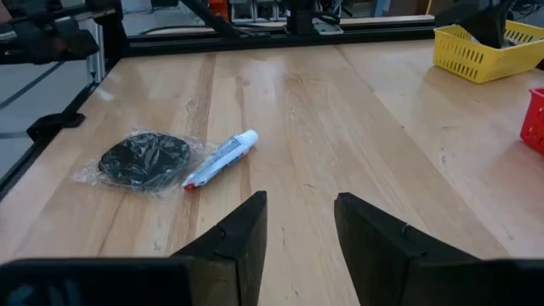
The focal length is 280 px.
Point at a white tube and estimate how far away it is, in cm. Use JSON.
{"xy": [221, 159], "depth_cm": 26.4}
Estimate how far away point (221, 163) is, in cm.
26.2
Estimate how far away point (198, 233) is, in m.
0.221
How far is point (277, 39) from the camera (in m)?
0.537
